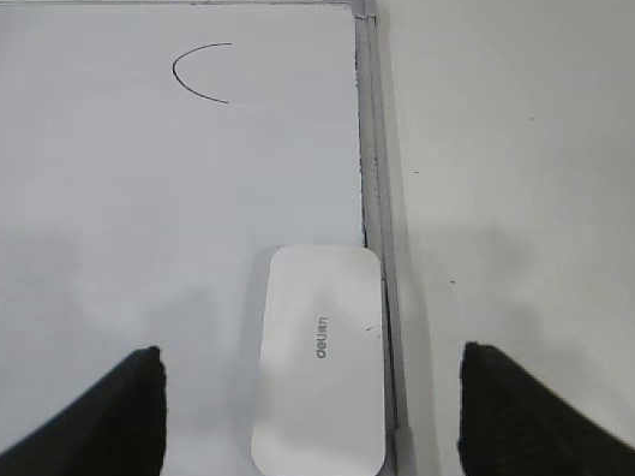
Along the gripper's forward direction, how far do the fingertips have left to the eraser at (319, 367)?

~13.5 centimeters

Left of the end effector or right of it, where's the blackboard at (108, 234)?

left

what sideways move puts the gripper in line with the eraser at (319, 367)?

right 0.7 centimeters

